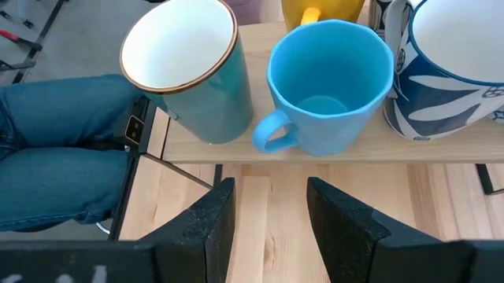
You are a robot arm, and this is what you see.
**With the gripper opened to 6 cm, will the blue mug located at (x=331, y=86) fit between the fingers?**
Nope.

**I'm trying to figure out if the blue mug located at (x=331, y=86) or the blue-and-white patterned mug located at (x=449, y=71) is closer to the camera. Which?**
blue-and-white patterned mug

